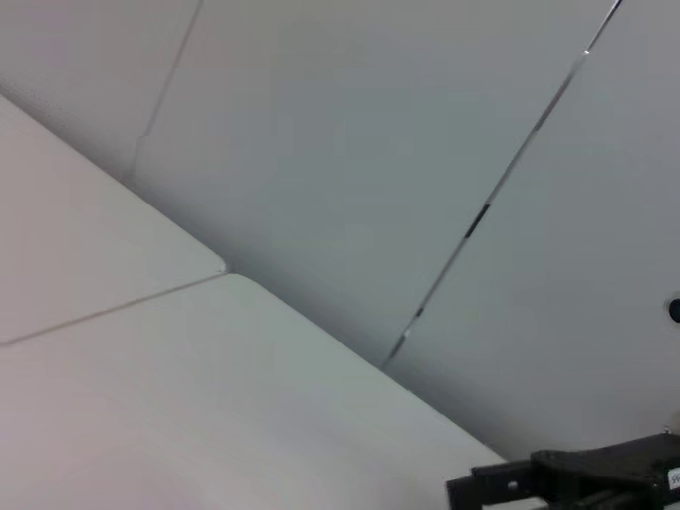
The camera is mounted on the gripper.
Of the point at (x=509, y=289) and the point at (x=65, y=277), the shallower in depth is the point at (x=65, y=277).
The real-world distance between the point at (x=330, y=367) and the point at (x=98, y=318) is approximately 22.9 cm.
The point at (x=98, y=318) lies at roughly 53.2 cm from the camera.
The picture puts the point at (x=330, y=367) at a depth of 64.6 cm.
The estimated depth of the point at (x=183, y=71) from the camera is 75.8 cm.
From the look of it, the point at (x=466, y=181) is 66.5 cm from the camera.
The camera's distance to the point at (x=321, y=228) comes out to 73.3 cm.
